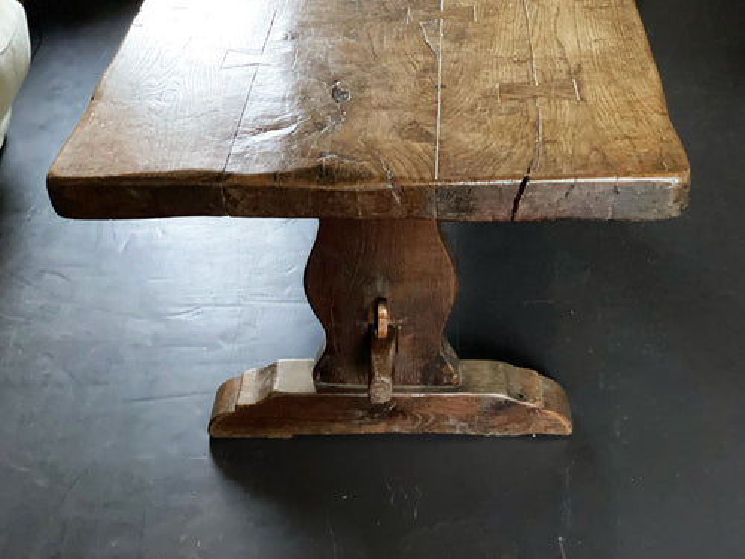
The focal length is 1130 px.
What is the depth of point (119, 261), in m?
2.468
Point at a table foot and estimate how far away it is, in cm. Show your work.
Pixel: (406, 410)
Opposite edges: (212, 410), (566, 404)
Apparent size = sqrt((566 - 212)^2 + (410 - 404)^2) = 354 px
True size ≈ 65.0 cm
Depth = focal length * true size / apparent size = 1130 * 65.0 / 354 = 207.5 cm
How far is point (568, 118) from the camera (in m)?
1.633
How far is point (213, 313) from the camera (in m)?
2.328
